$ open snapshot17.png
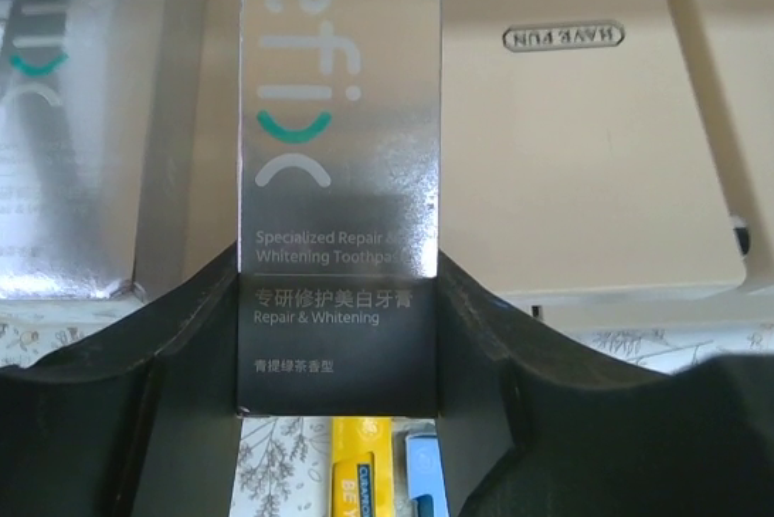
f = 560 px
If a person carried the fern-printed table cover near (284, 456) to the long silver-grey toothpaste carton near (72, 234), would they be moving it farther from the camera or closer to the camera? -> closer
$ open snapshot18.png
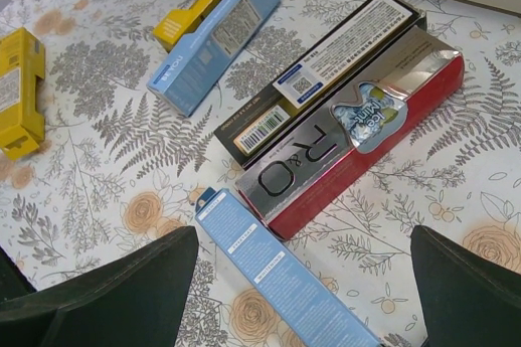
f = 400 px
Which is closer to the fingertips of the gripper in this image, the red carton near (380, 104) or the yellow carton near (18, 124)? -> the red carton
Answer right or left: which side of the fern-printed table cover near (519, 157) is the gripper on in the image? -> left
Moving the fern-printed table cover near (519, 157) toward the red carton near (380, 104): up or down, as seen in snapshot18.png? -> up
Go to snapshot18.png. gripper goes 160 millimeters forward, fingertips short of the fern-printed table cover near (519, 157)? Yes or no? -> no
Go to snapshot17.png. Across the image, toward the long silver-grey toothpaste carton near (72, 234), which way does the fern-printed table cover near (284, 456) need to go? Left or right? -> left
